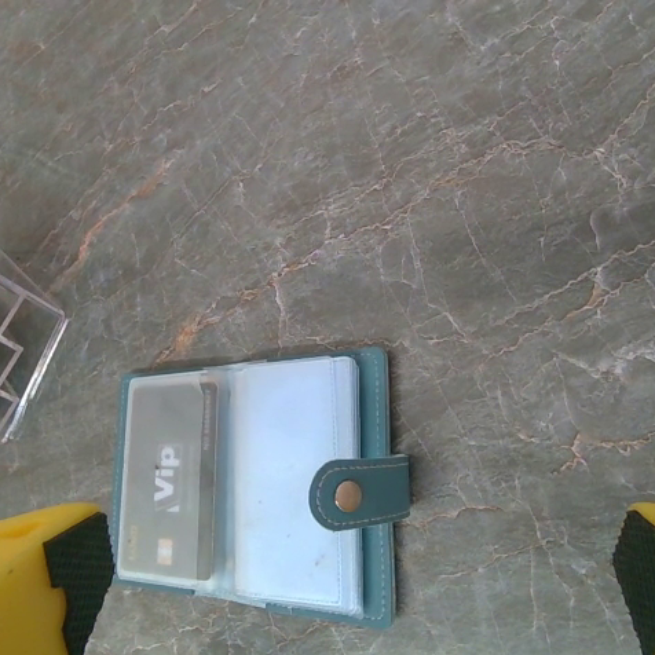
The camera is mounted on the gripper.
width of the strap at (363, 494) in scene: 2.2 cm
range to the grey Vip card at (171, 482): 24.9 cm
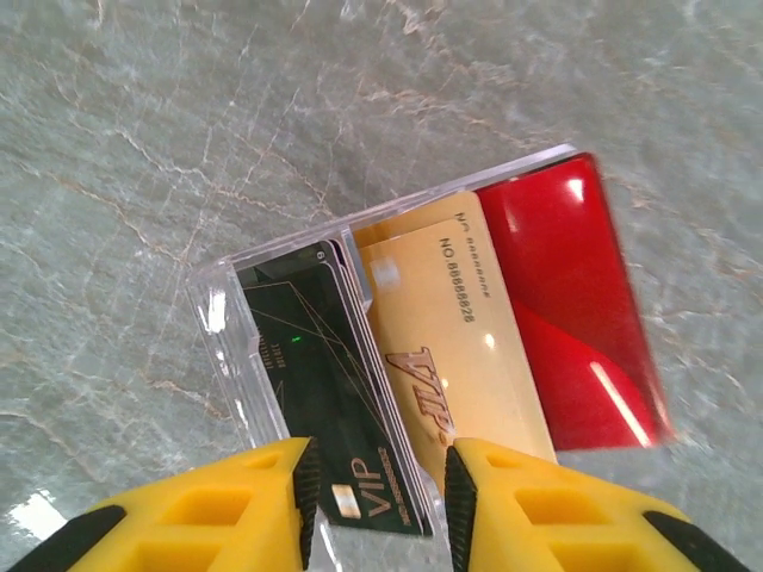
range to the black card at (321, 393): 14.2 cm
